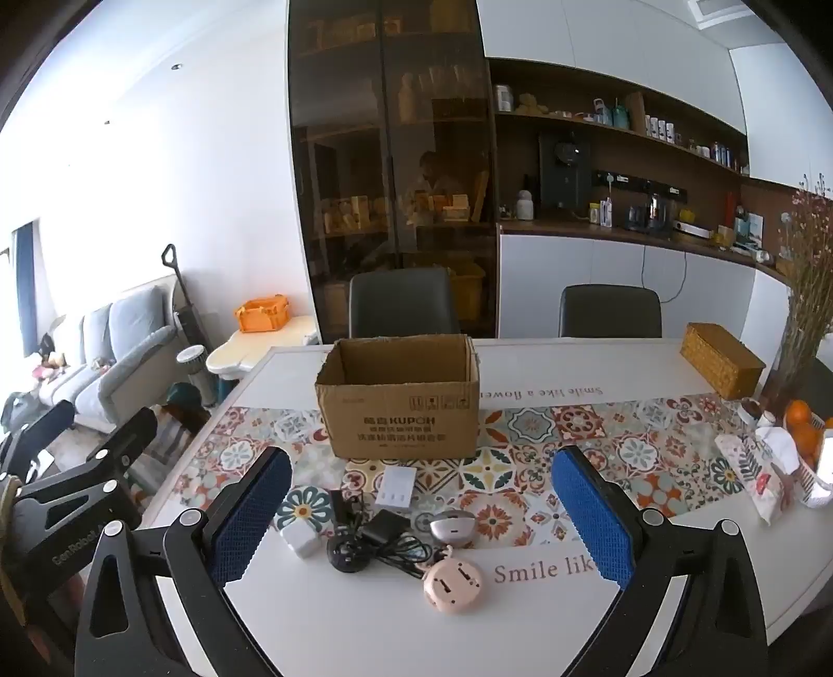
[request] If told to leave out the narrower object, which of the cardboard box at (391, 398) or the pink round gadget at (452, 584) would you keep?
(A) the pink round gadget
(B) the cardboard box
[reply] (B) the cardboard box
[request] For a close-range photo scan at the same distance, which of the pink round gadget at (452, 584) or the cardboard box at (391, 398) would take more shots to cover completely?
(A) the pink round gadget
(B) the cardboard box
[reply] (B) the cardboard box
